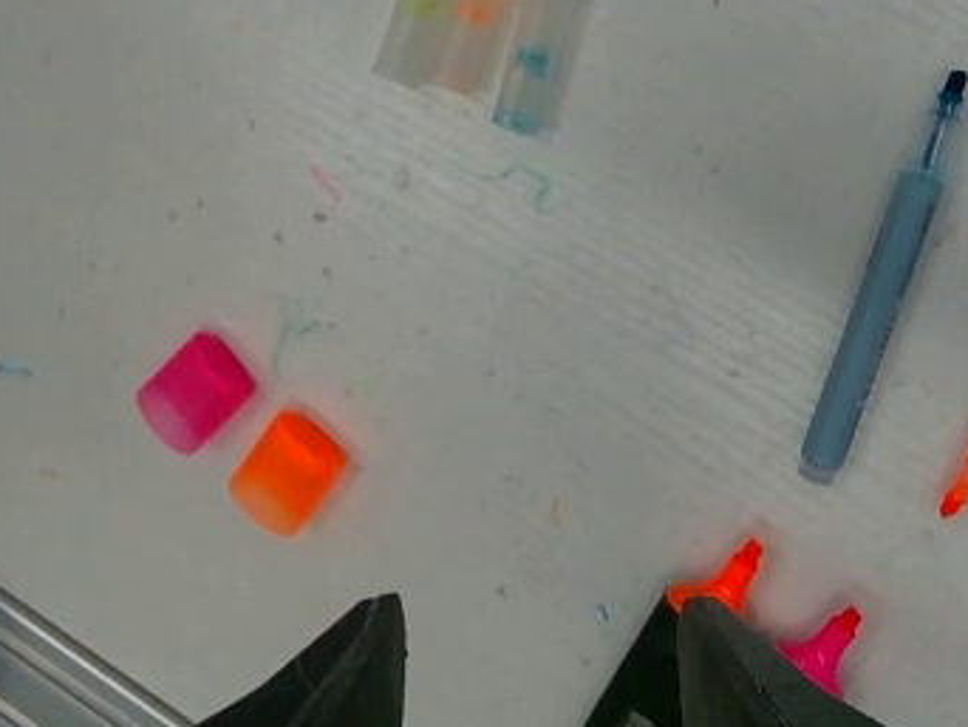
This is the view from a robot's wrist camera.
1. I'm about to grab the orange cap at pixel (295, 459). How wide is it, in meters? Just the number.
0.026
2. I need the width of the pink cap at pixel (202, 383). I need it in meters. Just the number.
0.034
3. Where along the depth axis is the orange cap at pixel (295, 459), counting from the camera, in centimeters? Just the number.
33.2
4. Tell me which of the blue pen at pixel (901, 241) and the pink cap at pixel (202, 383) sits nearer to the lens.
blue pen
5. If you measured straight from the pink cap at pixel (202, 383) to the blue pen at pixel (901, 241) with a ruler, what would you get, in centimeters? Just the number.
20.2
